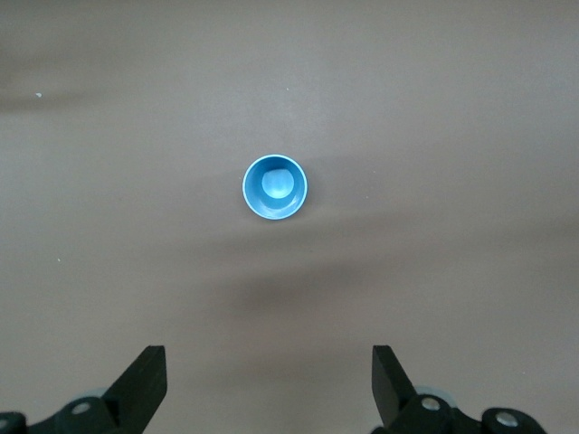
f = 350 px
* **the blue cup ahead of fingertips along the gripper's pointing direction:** 37.3 cm
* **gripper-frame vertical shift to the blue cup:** Up: 8.9 cm
